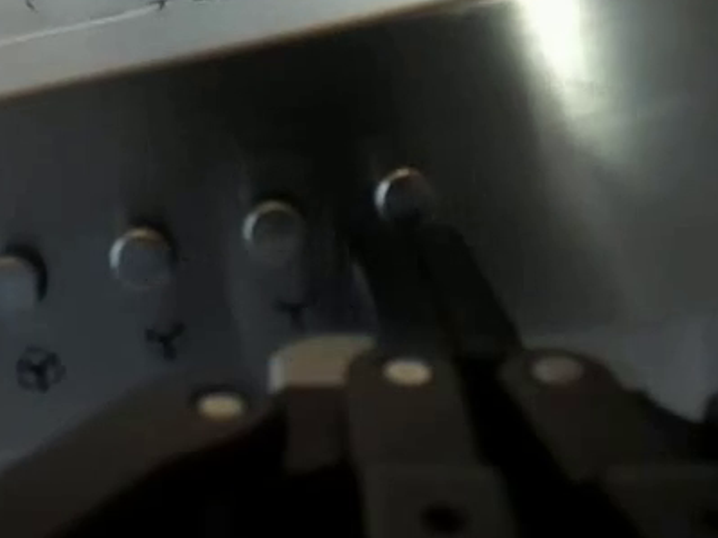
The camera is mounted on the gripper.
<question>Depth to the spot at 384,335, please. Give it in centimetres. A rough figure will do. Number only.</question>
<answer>14</answer>
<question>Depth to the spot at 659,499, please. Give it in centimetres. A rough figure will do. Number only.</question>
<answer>11</answer>
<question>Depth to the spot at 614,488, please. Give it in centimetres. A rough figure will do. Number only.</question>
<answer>11</answer>
